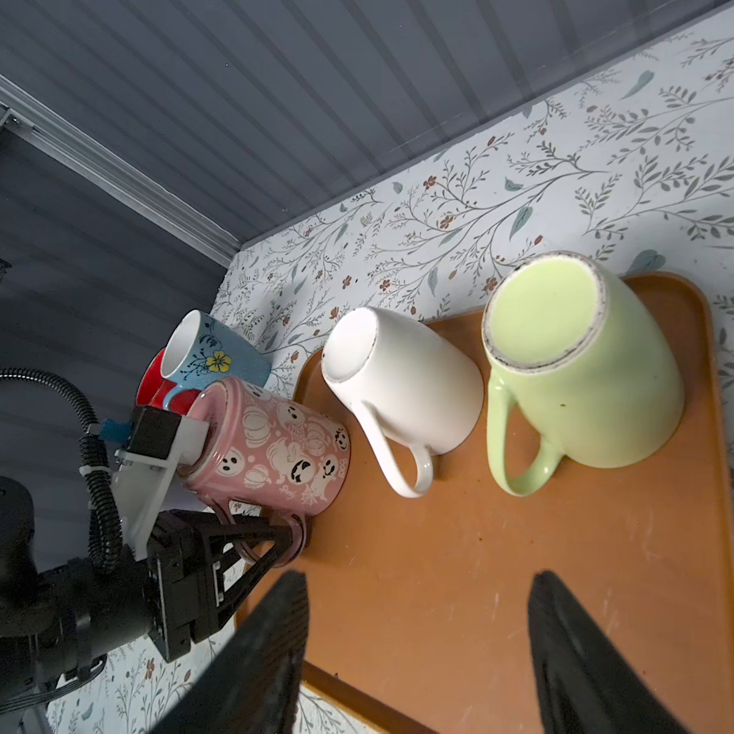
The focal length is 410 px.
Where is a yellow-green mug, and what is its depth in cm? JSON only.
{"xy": [576, 345], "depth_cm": 16.2}
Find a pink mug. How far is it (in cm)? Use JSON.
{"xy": [274, 460], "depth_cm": 32.1}
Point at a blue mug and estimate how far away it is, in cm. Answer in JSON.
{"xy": [209, 353], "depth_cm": 46.1}
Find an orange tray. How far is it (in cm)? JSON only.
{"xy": [421, 572], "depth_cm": 28.3}
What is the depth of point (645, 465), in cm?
22.3
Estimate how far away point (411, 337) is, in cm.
26.3
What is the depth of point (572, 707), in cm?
7.4
